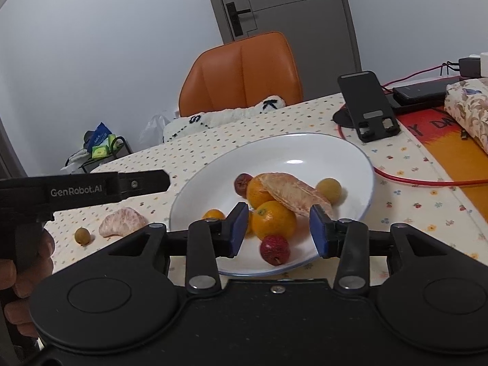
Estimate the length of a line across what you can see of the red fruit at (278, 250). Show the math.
Physical size ≈ 2.4 cm
Edges: (259, 250), (290, 250)
Apparent size = 290 - 259 = 31 px
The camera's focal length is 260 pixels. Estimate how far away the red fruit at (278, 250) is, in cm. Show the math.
Distance = focal length · physical size / apparent size = 260 · 2.4 / 31 = 20.1 cm
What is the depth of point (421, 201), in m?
0.22
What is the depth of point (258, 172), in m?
0.32
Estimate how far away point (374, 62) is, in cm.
147.4
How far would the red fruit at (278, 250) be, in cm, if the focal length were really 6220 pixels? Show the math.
Distance = focal length · physical size / apparent size = 6220 · 2.4 / 31 = 481.5 cm
